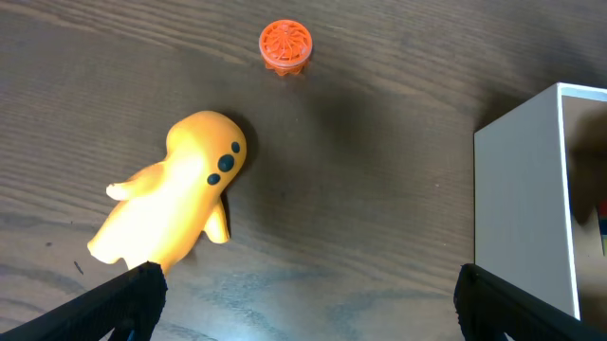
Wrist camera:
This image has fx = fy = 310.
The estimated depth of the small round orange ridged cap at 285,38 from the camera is two hundred ninety-eight millimetres.
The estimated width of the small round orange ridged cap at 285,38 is fifty-one millimetres.
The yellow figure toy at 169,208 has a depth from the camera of two hundred eighteen millimetres.
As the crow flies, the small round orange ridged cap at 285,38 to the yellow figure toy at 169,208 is one hundred ninety-two millimetres.
